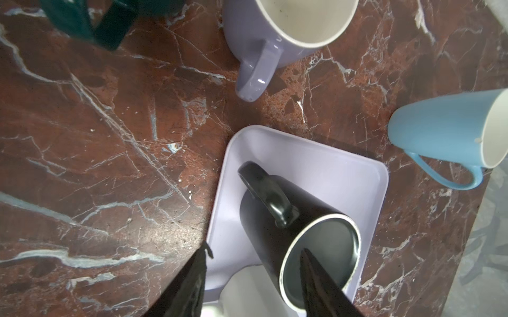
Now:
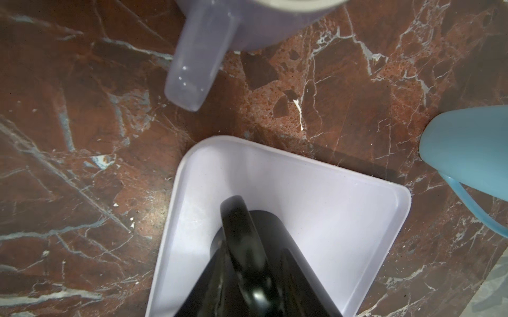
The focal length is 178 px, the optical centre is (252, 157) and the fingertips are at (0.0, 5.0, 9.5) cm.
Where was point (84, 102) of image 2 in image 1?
[166, 106]
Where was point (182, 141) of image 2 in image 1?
[225, 132]
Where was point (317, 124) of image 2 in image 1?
[314, 118]
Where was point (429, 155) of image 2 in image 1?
[396, 138]
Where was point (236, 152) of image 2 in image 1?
[262, 136]
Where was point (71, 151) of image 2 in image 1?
[154, 140]
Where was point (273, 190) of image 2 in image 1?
[289, 165]
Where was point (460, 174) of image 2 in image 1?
[420, 147]
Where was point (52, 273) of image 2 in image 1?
[131, 237]
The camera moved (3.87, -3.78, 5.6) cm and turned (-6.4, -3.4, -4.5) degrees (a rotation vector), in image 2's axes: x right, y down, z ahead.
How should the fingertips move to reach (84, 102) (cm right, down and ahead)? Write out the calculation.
Same point in image 1: (166, 106)
Lens distortion: small
With the camera's turn undone = (166, 106) rotated by (6.4, 3.4, 4.5) degrees = (181, 79)
Shift in x = 181 − 84 = 97 px
Pixels from centre = 181 − 252 = -71 px
Depth = (focal length × move right − pixels from centre × move ahead) ÷ shift = (178 × 3.87 − (-71) × 5.6) ÷ 97 = (688.86 − (-397.6)) ÷ 97 = 1086.46 ÷ 97 = 11.2 cm
Right of the camera ≈ -10.6 cm
Down from the camera ≈ -3.3 cm
From the fingertips = (right, down, depth) − fingertips = (-10.6, -3.3, 11.2) − (0.0, 5.0, 9.5) = (-10.6, -8.3, 1.7) cm
Between the fingers? no
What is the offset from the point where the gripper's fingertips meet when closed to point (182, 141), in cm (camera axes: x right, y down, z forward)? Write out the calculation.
Same point in image 1: (225, 132)
Lens distortion: small
With the camera's turn undone = (225, 132) rotated by (6.4, 3.4, 4.5) degrees = (238, 110)
Shift in x = 238 − 182 = 56 px
Pixels from centre = 238 − 252 = -14 px
Depth = (focal length × move right − pixels from centre × move ahead) ÷ shift = (178 × 3.87 − (-14) × 5.6) ÷ 56 = (688.86 − (-78.4)) ÷ 56 = 767.26 ÷ 56 = 13.7 cm
Right of the camera = (x − centre x) × depth ÷ focal length = (182 − 252) × 13.7 ÷ 178 = -5.4 cm
Down from the camera = (y − centre y) × depth ÷ focal length = (141 − 157) × 13.7 ÷ 178 = -1.2 cm
From the fingertips = (right, down, depth) − fingertips = (-5.4, -1.2, 13.7) − (0.0, 5.0, 9.5) = (-5.4, -6.2, 4.2) cm
Between the fingers? no
